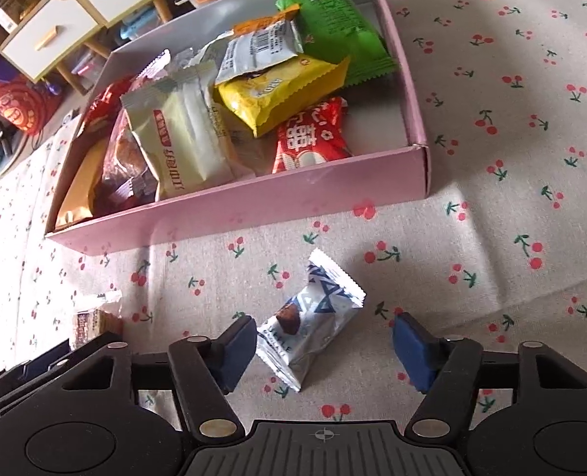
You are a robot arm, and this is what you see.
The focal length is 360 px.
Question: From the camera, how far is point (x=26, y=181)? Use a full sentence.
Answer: Point (x=26, y=181) is at a depth of 0.373m.

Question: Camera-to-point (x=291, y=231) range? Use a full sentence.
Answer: Measured from the camera, point (x=291, y=231) is 0.199m away.

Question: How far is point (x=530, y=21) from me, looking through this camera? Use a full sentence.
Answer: Measured from the camera, point (x=530, y=21) is 0.188m away.

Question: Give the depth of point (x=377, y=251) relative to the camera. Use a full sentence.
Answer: Point (x=377, y=251) is at a depth of 0.176m.

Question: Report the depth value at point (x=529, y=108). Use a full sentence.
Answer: Seen from the camera, point (x=529, y=108) lies at a depth of 0.170m.

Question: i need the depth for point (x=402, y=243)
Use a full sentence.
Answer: The depth of point (x=402, y=243) is 0.173m.

